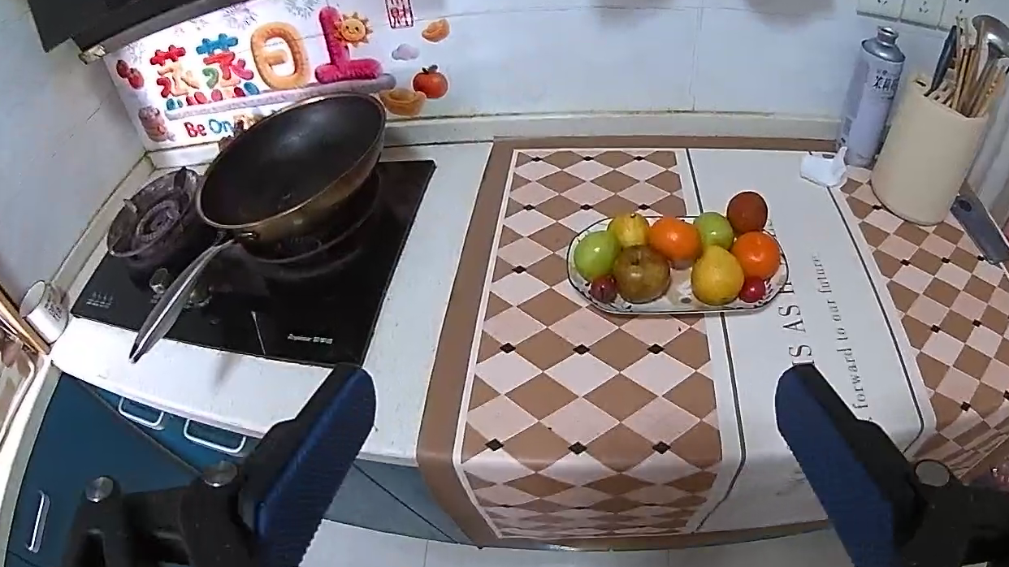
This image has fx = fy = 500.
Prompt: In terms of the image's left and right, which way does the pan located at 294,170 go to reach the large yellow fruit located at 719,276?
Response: Right

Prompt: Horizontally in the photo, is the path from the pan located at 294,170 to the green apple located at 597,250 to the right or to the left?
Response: Right

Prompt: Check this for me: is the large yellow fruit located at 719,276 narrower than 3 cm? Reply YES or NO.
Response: NO

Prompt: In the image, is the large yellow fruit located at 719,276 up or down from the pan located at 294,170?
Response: Down

